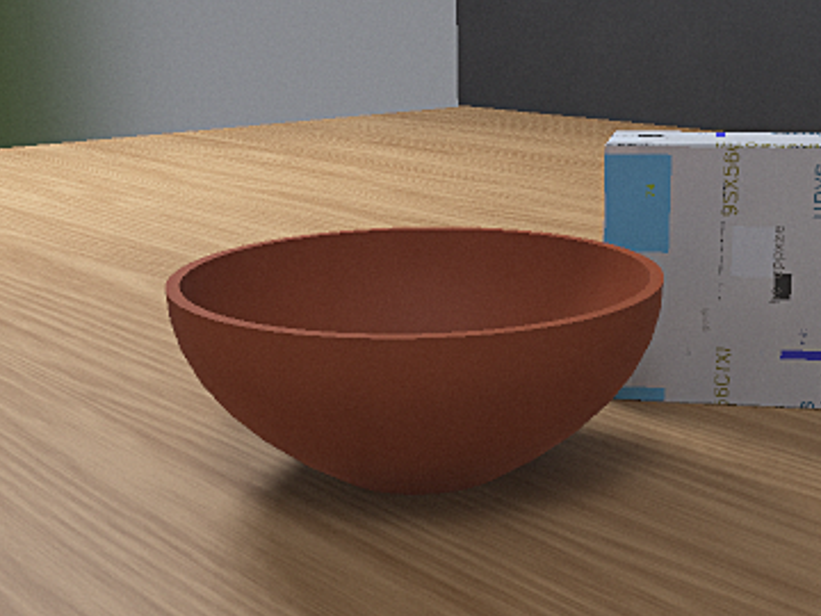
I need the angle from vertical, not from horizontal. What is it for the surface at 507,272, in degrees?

16 deg

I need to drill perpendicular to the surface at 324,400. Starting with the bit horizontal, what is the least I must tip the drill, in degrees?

22 deg

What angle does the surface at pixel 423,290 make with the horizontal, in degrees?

65 deg

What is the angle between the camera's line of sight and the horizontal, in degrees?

14 deg

